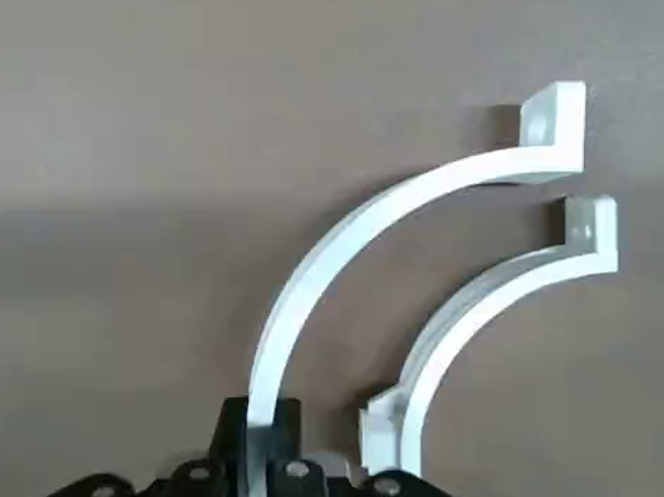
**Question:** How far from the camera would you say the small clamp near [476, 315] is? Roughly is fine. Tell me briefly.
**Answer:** It's about 0.17 meters away.

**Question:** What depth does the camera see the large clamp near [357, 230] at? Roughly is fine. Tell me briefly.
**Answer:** Roughly 0.15 meters.

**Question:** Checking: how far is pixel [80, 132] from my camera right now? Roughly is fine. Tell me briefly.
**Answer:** Roughly 0.18 meters.

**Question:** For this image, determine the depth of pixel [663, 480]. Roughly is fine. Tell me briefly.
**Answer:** It's roughly 0.19 meters from the lens.

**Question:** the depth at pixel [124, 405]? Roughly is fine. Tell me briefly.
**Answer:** Roughly 0.19 meters.

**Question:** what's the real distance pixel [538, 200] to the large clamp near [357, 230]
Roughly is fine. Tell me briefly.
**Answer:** They're about 0.07 meters apart.

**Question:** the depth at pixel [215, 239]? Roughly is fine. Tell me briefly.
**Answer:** About 0.18 meters from the camera.

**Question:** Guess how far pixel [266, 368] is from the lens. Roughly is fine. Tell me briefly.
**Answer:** Its depth is about 0.14 meters.

